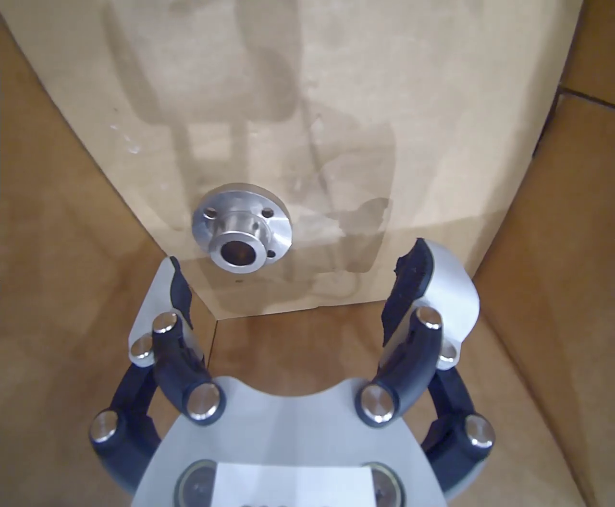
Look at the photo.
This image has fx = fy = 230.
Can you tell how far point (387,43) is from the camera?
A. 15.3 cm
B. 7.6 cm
B
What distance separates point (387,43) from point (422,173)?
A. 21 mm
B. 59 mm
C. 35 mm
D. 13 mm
B
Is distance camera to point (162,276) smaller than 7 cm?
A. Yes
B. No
B
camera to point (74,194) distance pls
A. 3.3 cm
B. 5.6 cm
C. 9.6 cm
C
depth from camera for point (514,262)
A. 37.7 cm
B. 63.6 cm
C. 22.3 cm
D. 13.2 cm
D
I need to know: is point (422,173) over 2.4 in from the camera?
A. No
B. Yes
B
